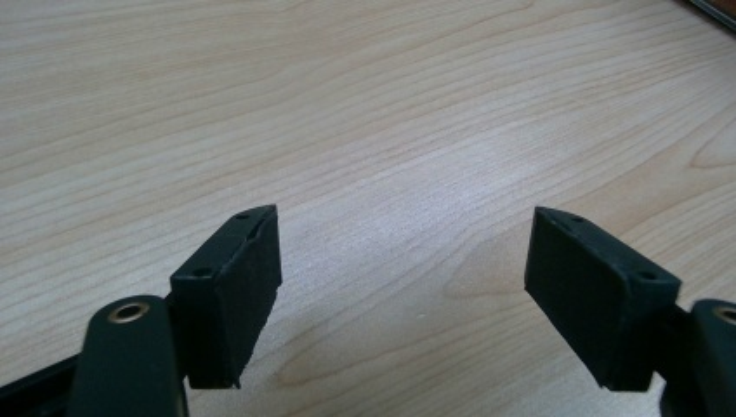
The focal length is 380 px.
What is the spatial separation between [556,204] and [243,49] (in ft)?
0.529

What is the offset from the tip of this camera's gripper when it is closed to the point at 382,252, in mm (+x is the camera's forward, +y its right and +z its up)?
(18, -5, -8)

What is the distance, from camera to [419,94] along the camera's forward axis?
175mm

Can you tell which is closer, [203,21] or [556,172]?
[556,172]

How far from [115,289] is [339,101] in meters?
0.113

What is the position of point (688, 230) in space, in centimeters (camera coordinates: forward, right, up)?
(14.2, 12.2, -0.8)

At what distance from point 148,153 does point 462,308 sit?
13.3 centimetres

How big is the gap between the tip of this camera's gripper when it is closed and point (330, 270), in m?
0.029

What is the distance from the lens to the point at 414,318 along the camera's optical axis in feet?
0.394

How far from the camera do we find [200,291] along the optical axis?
0.065 meters

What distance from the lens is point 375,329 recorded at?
0.386 feet

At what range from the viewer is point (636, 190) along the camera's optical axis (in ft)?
0.497

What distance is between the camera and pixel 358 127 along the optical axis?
16.3cm

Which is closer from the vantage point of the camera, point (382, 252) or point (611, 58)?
point (382, 252)

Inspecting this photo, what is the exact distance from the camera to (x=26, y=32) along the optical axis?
0.613 ft

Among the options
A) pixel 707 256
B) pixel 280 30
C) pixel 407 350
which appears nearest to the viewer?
pixel 407 350

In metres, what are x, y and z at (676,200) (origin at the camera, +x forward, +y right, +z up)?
(0.149, 0.123, 0.003)

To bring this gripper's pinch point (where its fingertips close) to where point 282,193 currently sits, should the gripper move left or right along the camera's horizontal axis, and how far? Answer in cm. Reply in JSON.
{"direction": "left", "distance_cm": 4.2}

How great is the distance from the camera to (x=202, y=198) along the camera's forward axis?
0.140 m

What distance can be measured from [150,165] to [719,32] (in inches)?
12.07

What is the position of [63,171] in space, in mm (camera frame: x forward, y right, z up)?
(144, -117, 15)

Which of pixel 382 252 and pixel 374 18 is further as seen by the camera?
pixel 374 18

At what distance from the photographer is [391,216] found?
14.0 cm

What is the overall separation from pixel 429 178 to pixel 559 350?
7.4 centimetres

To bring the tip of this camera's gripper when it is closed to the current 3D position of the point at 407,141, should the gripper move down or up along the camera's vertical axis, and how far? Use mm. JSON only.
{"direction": "up", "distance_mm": 36}

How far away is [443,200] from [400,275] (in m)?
0.036

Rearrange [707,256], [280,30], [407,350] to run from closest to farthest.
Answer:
[407,350]
[707,256]
[280,30]
